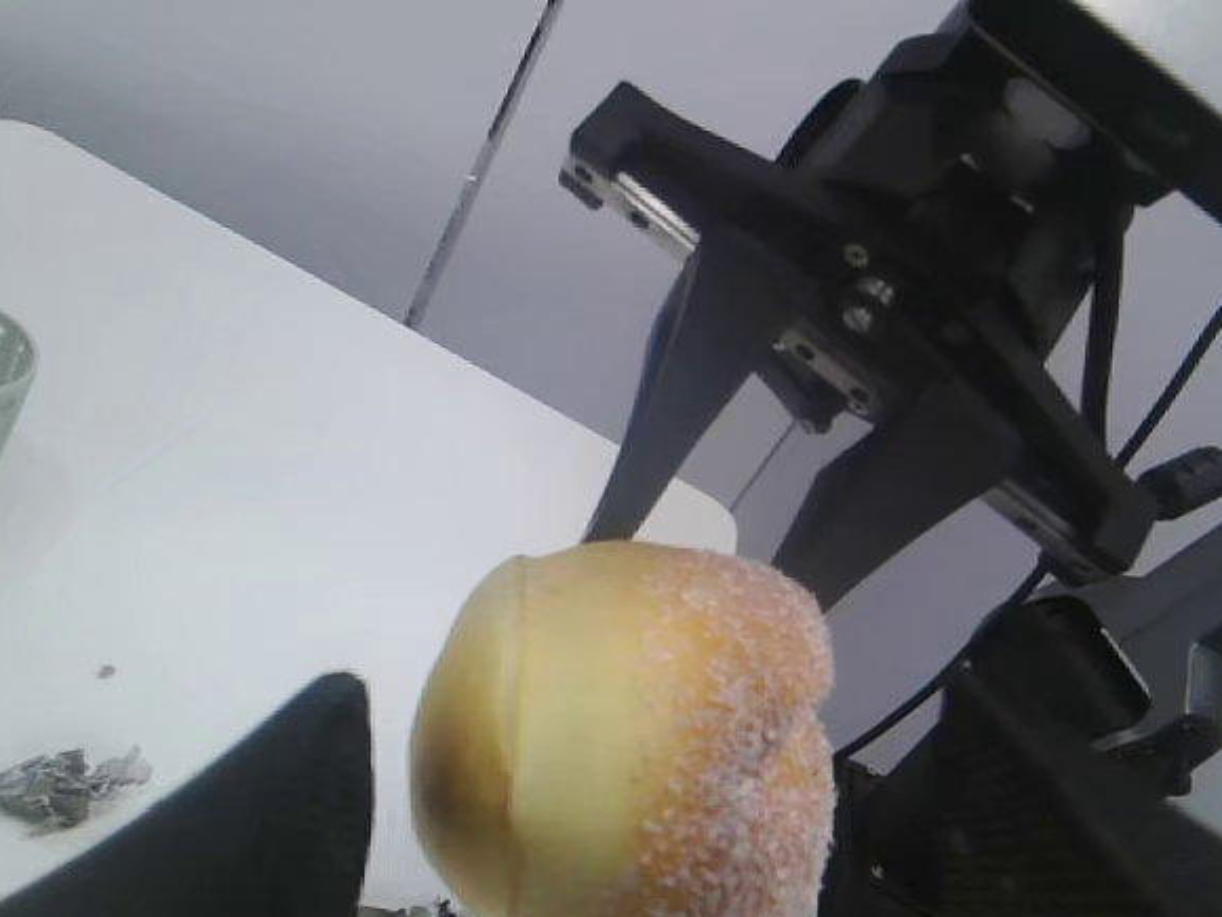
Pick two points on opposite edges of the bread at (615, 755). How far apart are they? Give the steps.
Actual size ≈ 5.0 cm
Edges: (414, 733), (831, 779)
Size in the image = √((831 − 414)² + (779 − 733)²) = 420 px
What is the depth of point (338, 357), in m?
0.683
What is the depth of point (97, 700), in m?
0.416
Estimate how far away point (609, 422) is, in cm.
95.1
